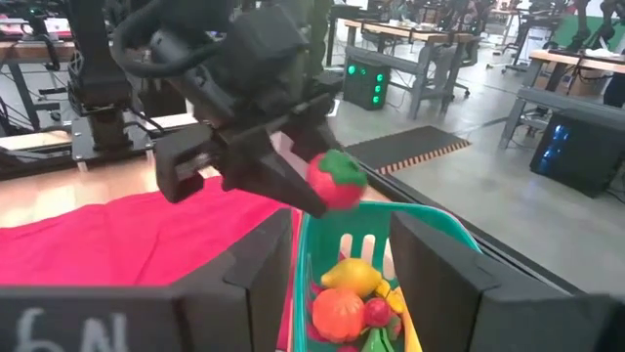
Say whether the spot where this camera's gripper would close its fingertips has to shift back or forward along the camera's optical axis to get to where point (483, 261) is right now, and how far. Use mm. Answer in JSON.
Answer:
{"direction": "back", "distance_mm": 40}

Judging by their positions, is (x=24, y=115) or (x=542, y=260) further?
(x=24, y=115)

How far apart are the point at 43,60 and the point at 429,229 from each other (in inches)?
76.26

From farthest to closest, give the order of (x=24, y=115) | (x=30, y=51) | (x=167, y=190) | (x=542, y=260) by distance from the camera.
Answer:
1. (x=24, y=115)
2. (x=542, y=260)
3. (x=30, y=51)
4. (x=167, y=190)

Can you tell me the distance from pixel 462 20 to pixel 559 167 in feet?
6.52

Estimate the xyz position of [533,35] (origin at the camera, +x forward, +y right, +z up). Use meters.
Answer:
(4.772, 3.380, 2.117)

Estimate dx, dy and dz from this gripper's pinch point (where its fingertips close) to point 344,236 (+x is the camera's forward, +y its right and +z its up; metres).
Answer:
(0.259, 0.026, -0.053)

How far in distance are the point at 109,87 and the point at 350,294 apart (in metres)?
0.49

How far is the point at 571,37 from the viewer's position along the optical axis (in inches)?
100.82

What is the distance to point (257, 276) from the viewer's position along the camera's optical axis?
6.3 centimetres

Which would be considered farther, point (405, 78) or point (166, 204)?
point (405, 78)

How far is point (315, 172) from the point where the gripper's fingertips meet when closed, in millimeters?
119

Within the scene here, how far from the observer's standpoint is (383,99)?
3.76 metres

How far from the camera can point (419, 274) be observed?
3.33 inches

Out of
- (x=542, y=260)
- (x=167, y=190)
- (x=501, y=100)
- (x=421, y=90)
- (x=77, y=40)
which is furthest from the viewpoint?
(x=501, y=100)

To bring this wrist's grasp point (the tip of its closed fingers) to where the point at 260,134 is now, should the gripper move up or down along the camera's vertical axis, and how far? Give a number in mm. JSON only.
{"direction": "up", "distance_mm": 47}

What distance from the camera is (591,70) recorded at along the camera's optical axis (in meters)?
2.54

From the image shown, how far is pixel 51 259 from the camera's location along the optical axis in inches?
14.18

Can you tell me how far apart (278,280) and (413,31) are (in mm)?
3719

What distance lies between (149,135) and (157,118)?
4.61 inches

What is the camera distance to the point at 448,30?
3.41 meters

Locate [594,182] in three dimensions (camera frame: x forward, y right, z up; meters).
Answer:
(2.215, 1.997, -0.056)

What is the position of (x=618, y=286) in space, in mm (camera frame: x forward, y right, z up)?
(1560, 1524, -559)

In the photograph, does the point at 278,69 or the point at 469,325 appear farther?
the point at 278,69

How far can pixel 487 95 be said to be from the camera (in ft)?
14.85

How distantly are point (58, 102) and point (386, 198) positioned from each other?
10.366 feet

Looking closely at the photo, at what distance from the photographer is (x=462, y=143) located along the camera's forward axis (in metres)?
3.04
